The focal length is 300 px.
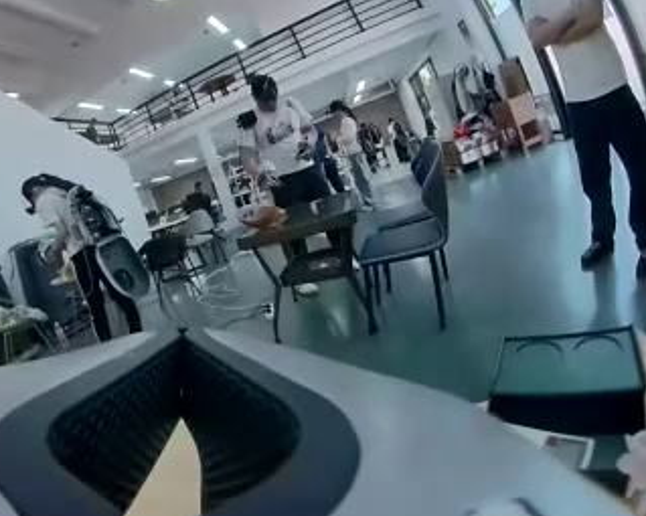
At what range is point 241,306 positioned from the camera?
248.6cm

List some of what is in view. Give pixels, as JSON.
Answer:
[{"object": "box", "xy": [580, 381]}]

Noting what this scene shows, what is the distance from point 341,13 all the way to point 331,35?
1.746 feet

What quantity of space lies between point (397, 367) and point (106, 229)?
5.907 ft

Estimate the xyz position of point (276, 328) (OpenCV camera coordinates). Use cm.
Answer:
(-25.2, 41.3, 182.6)

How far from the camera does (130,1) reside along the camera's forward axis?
4.455 metres

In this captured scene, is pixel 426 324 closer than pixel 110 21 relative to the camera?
Yes

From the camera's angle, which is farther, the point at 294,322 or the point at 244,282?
the point at 244,282

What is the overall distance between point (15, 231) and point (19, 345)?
122.7cm

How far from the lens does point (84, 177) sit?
333.4 centimetres

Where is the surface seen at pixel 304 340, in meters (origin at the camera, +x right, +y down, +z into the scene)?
(-0.088, 0.467, 1.809)

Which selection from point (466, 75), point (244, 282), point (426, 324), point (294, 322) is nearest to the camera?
point (426, 324)

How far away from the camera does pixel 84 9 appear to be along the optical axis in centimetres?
381.3

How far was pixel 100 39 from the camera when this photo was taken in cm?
477.3

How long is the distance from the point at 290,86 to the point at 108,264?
518.0cm

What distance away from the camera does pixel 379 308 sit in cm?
195.5

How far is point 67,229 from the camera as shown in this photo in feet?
4.694

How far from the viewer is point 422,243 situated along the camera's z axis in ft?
4.859
